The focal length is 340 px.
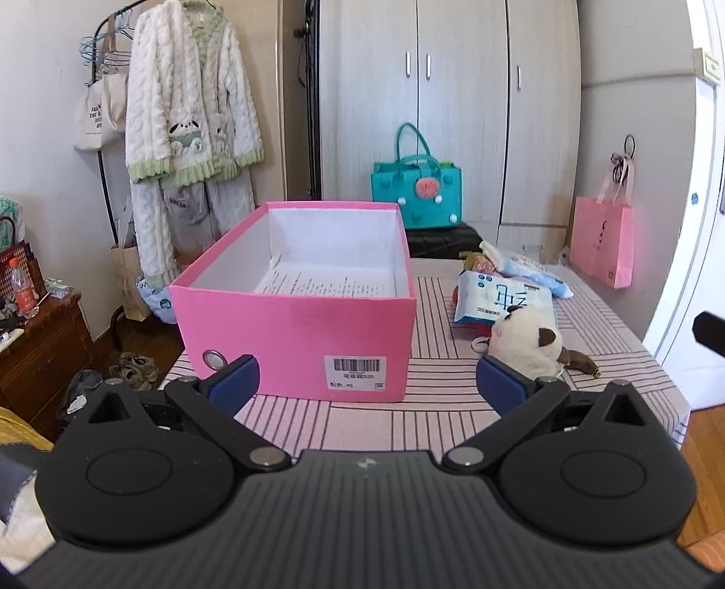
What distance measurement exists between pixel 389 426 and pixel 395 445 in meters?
0.021

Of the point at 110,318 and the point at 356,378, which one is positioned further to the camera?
the point at 110,318

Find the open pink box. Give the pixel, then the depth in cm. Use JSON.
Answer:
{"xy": [297, 322], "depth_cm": 25.1}

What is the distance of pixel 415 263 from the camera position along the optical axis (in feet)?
1.849

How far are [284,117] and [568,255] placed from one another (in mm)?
1283

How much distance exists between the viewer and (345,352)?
0.862 feet

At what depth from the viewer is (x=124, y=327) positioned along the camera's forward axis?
1333 mm

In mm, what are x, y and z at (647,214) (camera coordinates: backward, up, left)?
(-741, 198, -855)

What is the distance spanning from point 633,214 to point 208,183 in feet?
4.857

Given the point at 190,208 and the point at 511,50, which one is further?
the point at 190,208

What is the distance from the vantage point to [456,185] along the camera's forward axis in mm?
1037

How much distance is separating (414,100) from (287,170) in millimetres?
577

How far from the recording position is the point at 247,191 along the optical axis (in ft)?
4.156

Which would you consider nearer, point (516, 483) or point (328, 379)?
point (516, 483)

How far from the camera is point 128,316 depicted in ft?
4.076

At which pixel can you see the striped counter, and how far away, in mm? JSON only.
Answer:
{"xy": [444, 376], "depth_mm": 321}

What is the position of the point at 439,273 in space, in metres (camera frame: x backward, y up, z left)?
(-0.531, 0.011, -0.119)

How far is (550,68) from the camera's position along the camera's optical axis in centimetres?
97.8

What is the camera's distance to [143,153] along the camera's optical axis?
2.334 ft
